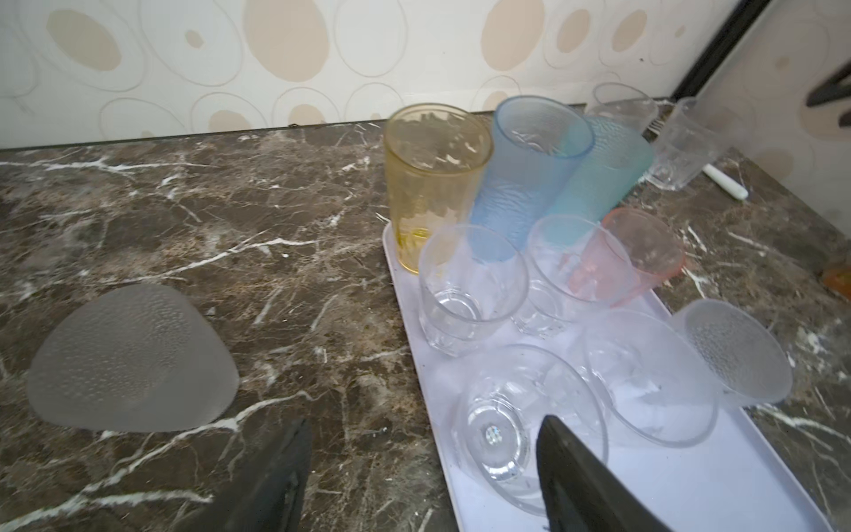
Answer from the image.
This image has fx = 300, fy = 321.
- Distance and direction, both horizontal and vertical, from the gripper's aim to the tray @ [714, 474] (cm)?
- Right by 24 cm, down by 16 cm
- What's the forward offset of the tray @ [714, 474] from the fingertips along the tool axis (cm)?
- About 8 cm
